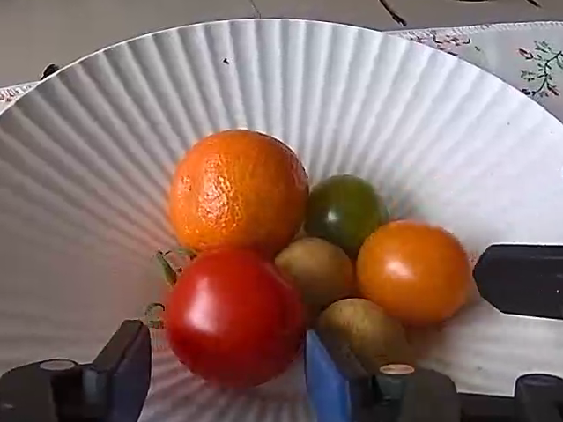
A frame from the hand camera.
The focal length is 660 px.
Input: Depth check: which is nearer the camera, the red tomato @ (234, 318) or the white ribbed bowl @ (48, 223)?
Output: The red tomato.
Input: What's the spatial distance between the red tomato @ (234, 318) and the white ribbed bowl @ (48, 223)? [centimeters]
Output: Approximately 6.7 centimeters.
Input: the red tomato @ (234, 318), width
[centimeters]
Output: Approximately 3.5 centimeters.
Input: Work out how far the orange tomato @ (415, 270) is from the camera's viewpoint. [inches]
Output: Approximately 6.6 inches.
